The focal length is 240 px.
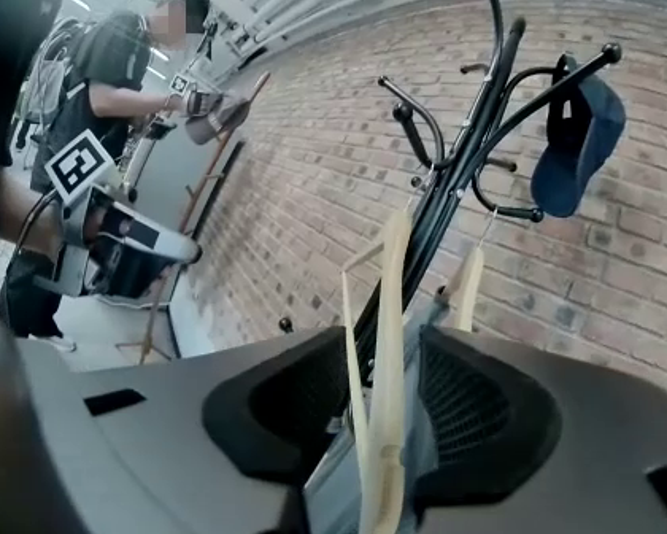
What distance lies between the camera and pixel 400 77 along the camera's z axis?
72.7 cm

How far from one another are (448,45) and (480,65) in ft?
1.797

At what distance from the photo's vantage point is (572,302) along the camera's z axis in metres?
0.342

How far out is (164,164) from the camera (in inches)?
53.18

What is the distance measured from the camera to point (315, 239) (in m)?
0.879

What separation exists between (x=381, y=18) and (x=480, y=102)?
4.461ft

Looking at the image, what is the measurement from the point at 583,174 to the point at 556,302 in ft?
0.960

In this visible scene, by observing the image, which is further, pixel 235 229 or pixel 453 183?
pixel 235 229

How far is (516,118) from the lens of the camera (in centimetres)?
18.9

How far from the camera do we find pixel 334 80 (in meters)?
1.034

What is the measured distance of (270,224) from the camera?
1.106 metres

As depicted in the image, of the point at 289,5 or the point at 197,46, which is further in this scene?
the point at 197,46

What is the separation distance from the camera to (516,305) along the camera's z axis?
1.385 ft

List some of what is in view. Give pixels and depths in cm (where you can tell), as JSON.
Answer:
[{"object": "blue cap", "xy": [580, 150]}, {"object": "hanger", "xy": [389, 393]}, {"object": "rack", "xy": [475, 150], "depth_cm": 25.0}]

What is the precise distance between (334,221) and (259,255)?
1.508 ft

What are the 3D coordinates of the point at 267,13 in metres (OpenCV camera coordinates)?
(-0.699, -2.043, 1.343)

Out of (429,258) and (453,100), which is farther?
(453,100)

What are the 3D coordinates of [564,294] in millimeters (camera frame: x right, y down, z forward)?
(453, 84, 355)
